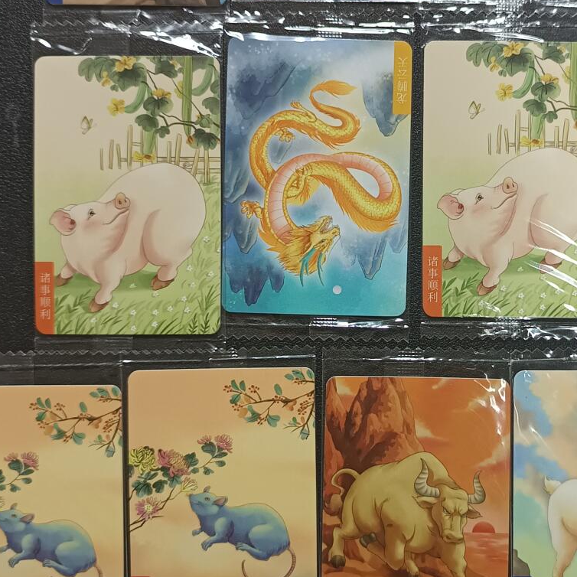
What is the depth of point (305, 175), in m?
0.302
